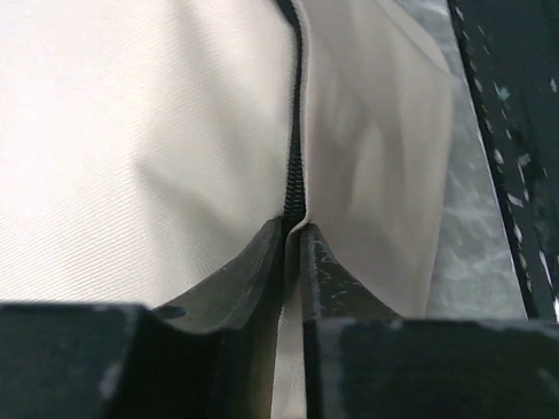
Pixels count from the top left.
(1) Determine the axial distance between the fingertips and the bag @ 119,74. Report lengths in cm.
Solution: 4.0 centimeters
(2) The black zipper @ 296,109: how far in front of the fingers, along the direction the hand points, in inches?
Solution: 1.2 inches
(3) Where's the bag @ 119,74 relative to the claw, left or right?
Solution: left
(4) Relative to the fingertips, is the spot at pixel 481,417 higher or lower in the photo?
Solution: lower
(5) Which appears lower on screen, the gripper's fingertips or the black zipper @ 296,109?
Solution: the gripper's fingertips
